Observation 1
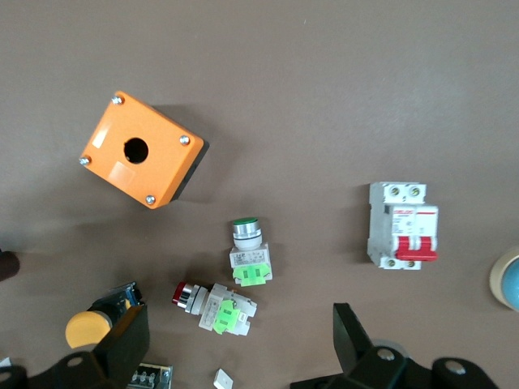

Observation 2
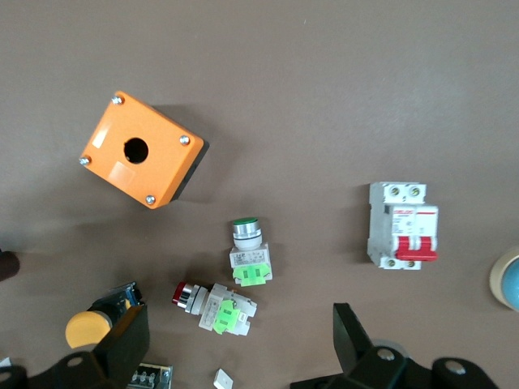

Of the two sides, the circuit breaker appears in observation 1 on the right.
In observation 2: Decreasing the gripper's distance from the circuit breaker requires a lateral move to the right.
